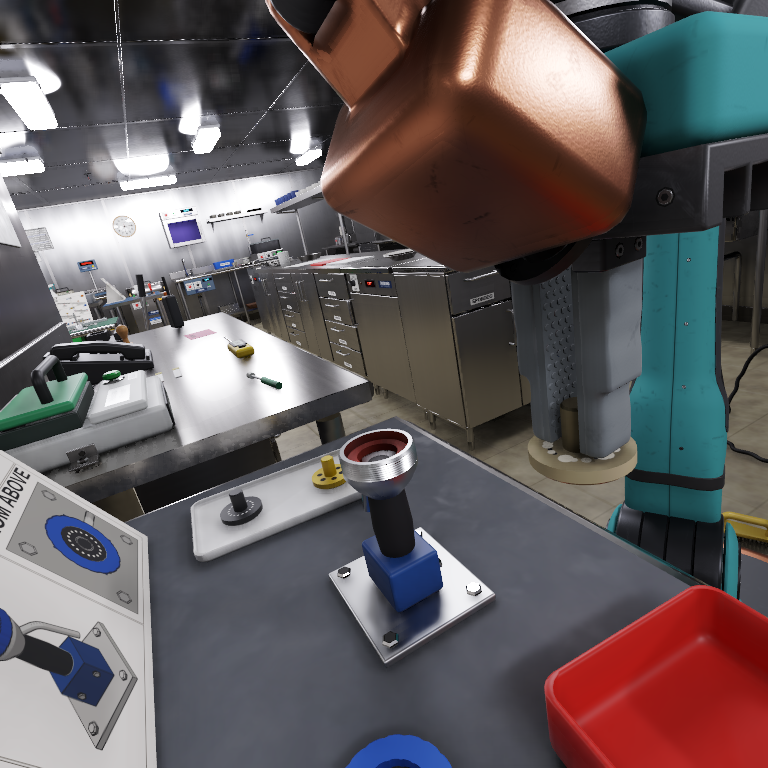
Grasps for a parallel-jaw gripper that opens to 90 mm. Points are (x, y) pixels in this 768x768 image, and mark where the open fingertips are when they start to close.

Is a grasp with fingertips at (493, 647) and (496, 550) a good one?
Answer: No

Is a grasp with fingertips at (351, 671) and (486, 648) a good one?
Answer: No

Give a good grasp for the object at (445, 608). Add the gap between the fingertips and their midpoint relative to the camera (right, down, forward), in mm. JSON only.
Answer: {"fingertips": [[335, 507], [428, 465]], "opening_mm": 73, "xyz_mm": [0, 70, 320]}

